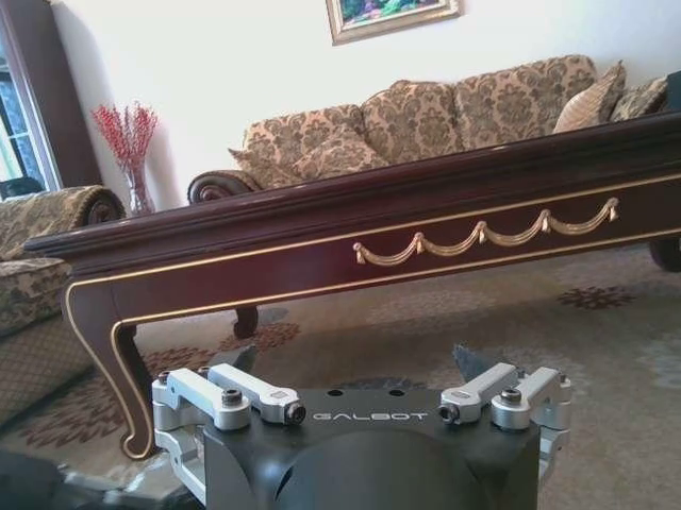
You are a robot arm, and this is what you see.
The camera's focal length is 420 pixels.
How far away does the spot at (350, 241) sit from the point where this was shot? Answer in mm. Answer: around 763 mm
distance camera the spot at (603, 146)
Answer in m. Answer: around 0.670 m
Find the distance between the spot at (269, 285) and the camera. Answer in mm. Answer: around 797 mm
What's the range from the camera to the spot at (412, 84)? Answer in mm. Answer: around 2466 mm
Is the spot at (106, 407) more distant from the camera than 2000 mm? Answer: no
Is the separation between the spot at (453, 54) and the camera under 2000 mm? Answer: no
